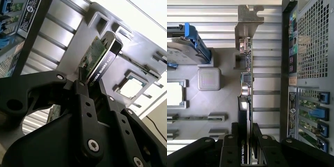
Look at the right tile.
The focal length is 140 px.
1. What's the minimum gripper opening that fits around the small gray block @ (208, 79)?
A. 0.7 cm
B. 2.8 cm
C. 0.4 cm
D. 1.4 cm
B
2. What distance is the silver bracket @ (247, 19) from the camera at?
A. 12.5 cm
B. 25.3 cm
A
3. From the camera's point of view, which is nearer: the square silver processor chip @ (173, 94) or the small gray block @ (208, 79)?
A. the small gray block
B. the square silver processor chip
A
